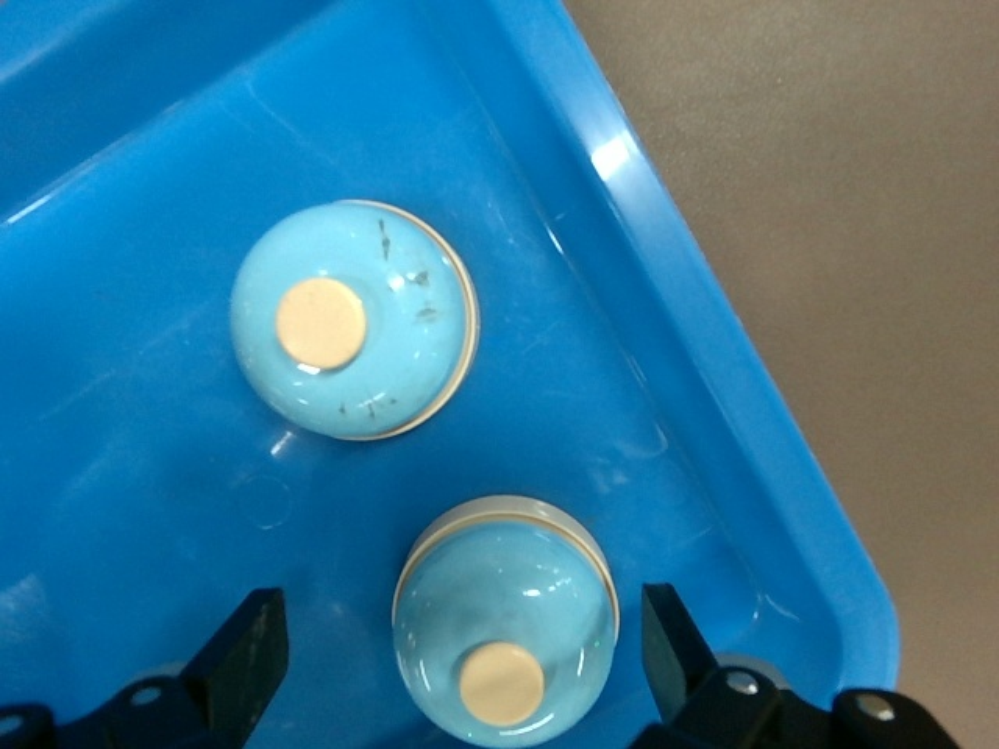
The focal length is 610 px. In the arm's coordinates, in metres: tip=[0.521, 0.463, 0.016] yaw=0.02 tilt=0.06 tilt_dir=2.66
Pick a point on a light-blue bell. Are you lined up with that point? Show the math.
Light-blue bell: pixel (503, 632)
Where the gripper would land: (463, 596)
Offset right in the image ≈ 0.012 m
Offset up in the image ≈ 0.002 m
Image right, in the arm's axes = (cos(yaw), sin(yaw)) = (cos(0.02), sin(0.02)) = (1.000, 0.020)
Image up, in the arm's axes = (-sin(yaw), cos(yaw)) = (-0.020, 1.000)
Move = offset right · image right + offset up · image up = 0.012 · (1.000, 0.020) + 0.002 · (-0.020, 1.000) = (0.012, 0.002) m
Goal = tip + move = (0.521, 0.463) + (0.012, 0.002) = (0.533, 0.465) m
Length of the move = √(0.012² + 0.002²) = 0.012 m
Lined up (within 0.02 m)? 0.012 < 0.02, so yes
